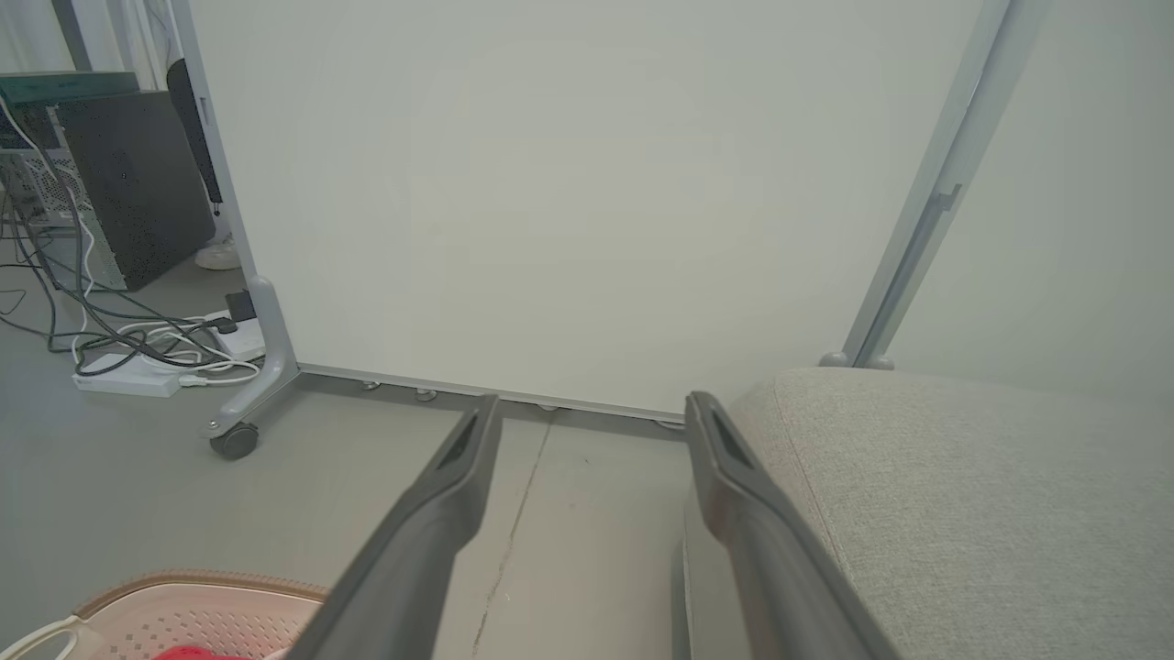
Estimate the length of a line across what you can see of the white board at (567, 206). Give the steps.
True span ~ 92.4 cm
Edge pixels: (239, 206), (901, 206)
Apparent span = 901 - 239 = 662 px
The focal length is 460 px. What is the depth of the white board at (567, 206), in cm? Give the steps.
Distance from the camera = focal length * true span / apparent span = 460 * 92.4 / 662 = 64.2 cm
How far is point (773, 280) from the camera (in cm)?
65.3
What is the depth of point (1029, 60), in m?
0.494
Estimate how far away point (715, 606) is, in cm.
36.7
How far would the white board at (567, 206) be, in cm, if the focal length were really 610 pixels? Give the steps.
Distance from the camera = focal length * true span / apparent span = 610 * 92.4 / 662 = 85.1 cm
